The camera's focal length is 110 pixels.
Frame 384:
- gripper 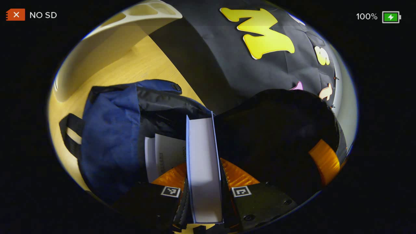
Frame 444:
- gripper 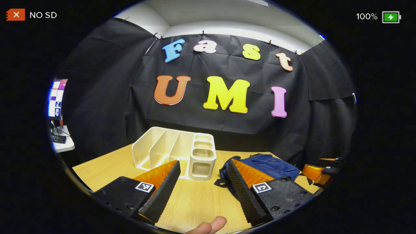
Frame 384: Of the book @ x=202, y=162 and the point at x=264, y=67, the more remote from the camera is the point at x=264, y=67.
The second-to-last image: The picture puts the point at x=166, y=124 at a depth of 23.3 centimeters.
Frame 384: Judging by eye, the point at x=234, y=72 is 45.3 centimeters from the camera.
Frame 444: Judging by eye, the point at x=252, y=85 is 81.6 centimeters from the camera.
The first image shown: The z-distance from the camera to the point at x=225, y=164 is 12.2 centimeters.
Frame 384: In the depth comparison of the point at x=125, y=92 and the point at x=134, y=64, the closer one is the point at x=125, y=92.
